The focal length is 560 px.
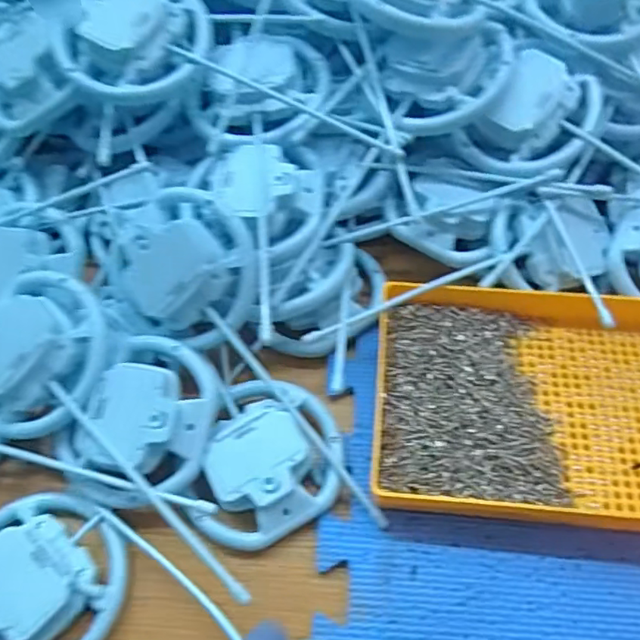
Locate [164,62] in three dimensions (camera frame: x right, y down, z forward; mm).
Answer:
(-106, -176, 386)

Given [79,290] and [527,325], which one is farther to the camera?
[527,325]

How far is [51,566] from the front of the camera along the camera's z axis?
309 millimetres

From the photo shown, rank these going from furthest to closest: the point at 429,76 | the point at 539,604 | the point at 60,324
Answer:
the point at 429,76 → the point at 60,324 → the point at 539,604

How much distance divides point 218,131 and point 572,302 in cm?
27.4

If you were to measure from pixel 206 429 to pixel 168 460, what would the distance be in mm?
35

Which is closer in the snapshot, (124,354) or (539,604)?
(539,604)

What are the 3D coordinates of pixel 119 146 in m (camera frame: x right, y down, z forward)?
(-0.142, -0.123, 0.399)

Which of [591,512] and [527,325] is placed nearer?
[591,512]

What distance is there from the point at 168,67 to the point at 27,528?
0.310 m

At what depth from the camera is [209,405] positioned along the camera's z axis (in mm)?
344

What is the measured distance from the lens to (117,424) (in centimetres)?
33.0

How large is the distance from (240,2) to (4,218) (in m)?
0.251

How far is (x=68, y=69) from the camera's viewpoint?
0.386 meters

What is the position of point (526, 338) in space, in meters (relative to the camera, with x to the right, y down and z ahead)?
(0.145, 0.013, 0.389)

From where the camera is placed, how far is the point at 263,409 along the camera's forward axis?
1.168 ft

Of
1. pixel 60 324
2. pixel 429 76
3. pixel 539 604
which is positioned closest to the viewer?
pixel 539 604

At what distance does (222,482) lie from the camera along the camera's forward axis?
32.9cm

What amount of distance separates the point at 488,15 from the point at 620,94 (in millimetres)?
115

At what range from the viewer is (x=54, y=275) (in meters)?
0.363

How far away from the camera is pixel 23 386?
0.338 m

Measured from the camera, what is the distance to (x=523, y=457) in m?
0.327

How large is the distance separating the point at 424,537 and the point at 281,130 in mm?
284
